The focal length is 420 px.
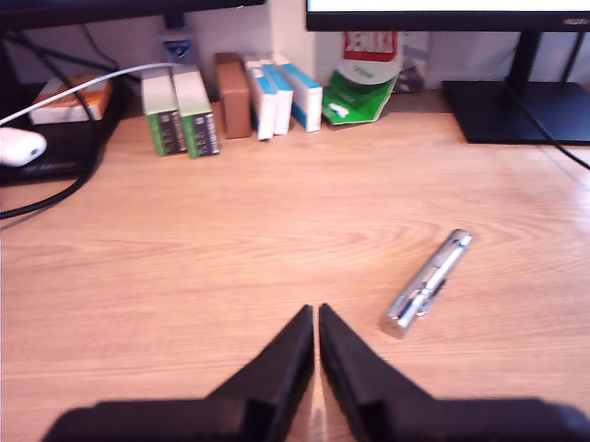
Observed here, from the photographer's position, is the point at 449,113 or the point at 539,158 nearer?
the point at 539,158

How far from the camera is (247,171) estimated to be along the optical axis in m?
0.426

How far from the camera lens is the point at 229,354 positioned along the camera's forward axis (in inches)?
9.99

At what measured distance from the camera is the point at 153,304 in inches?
11.27

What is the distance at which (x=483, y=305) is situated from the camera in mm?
281

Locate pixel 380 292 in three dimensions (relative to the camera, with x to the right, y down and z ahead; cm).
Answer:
(5.2, 4.5, 29.2)

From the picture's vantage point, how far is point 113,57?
543 millimetres

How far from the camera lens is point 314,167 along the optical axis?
43.1cm

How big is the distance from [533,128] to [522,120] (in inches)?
0.92

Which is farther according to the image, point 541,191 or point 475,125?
point 475,125

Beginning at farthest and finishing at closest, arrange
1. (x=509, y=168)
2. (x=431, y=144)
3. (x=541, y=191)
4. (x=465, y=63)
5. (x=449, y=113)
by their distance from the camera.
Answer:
(x=465, y=63), (x=449, y=113), (x=431, y=144), (x=509, y=168), (x=541, y=191)

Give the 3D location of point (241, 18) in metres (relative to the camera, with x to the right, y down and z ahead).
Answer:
(-0.085, -0.278, 0.552)

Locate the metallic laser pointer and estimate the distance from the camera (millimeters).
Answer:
[429,283], 284 millimeters

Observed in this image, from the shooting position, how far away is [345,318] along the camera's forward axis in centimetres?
27.4

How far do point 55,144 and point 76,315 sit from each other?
0.241 m

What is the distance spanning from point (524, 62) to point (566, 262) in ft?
1.119

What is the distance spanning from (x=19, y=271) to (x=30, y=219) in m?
0.068

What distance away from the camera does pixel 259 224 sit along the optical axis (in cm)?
35.5
